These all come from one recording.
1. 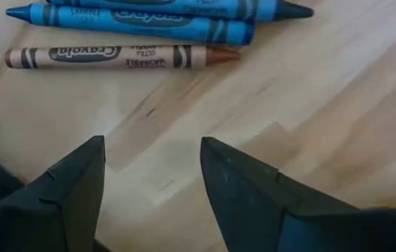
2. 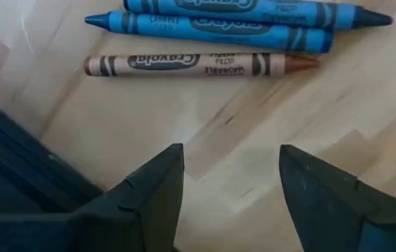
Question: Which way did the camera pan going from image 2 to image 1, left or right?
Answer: right

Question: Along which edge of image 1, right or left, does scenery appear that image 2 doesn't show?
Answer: right

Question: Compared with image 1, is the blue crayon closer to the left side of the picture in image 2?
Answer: no

